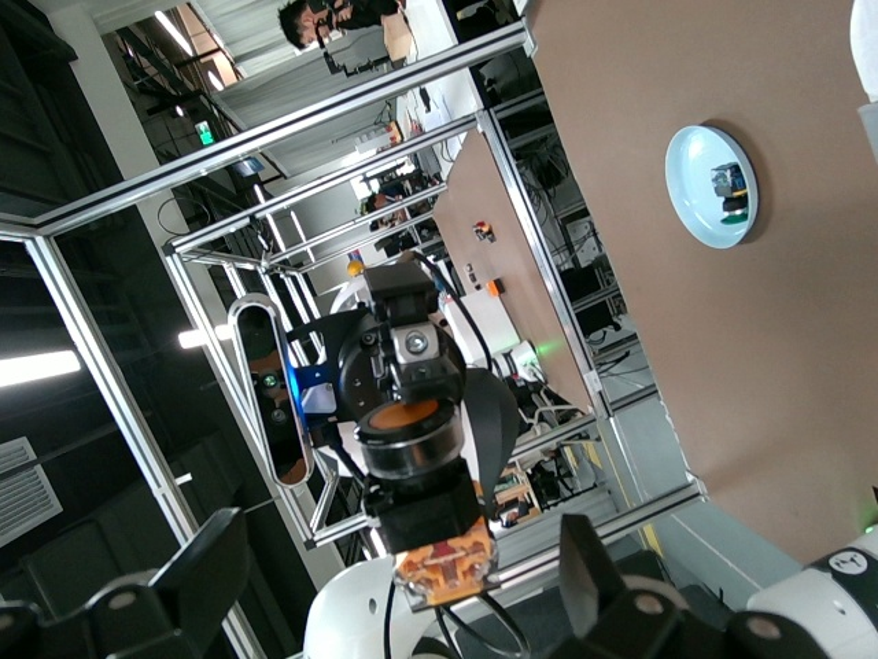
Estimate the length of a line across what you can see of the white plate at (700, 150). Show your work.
Real size ~ 17.9 cm
Opposite edges: (692, 126), (732, 245)
Size in the image = sqrt((732 - 692)**2 + (245 - 126)**2) = 126 px
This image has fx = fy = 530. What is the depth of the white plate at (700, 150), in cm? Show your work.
Depth = focal length * real size / size in the image = 530 * 17.9 / 126 = 75.3 cm
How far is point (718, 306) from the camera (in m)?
0.898
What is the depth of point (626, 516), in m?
1.359
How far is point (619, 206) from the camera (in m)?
1.093
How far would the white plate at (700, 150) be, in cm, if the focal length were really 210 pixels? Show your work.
Depth = focal length * real size / size in the image = 210 * 17.9 / 126 = 29.8 cm
